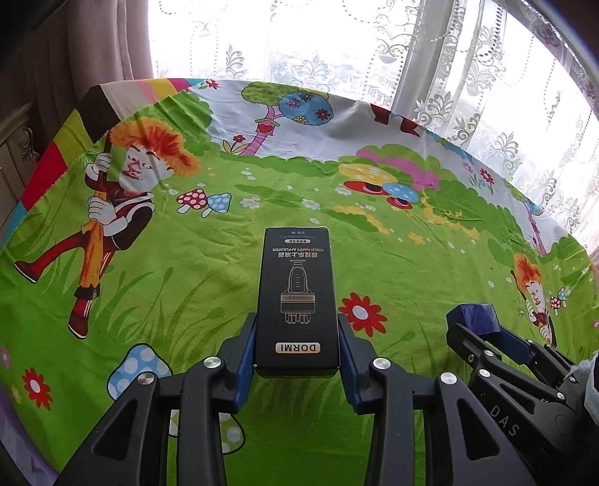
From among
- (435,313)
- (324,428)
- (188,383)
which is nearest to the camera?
(188,383)

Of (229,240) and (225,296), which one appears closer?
(225,296)

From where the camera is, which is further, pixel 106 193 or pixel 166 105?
pixel 166 105

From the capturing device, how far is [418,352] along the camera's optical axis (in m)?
0.152

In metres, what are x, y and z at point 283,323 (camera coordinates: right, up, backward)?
(-0.005, -0.030, -0.103)

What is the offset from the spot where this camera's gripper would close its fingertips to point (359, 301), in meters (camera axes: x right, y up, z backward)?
(0.051, 0.000, -0.045)

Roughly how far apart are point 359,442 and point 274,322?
104 millimetres

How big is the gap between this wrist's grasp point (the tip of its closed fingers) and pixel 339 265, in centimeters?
7.9

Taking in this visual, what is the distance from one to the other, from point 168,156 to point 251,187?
0.120m

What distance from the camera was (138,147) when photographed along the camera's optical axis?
20.4 cm

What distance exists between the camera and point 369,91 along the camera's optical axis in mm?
377

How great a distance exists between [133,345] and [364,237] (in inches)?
8.74

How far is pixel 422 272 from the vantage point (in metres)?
0.204

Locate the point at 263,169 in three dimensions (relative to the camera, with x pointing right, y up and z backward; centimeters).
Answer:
(-4.0, 11.1, -27.3)

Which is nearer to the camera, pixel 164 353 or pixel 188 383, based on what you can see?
pixel 188 383

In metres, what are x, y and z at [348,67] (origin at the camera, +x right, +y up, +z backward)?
(0.111, 0.394, -0.345)

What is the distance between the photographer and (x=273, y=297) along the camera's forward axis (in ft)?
0.364

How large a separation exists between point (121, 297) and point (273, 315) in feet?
0.449

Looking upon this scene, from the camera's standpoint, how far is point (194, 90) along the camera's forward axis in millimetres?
288

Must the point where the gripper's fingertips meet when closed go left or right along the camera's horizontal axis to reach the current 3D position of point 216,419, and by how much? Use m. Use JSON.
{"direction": "left", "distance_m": 0.026}

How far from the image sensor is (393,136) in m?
0.344

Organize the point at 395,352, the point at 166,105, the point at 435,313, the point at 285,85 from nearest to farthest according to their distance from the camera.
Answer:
1. the point at 395,352
2. the point at 435,313
3. the point at 166,105
4. the point at 285,85

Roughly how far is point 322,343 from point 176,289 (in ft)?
0.398

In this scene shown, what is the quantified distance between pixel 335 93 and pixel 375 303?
44.8 cm

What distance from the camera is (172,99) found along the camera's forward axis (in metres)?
0.245

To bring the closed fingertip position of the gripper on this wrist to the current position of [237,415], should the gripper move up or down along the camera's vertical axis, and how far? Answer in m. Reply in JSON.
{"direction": "down", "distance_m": 0.061}

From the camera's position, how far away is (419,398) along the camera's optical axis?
61 millimetres
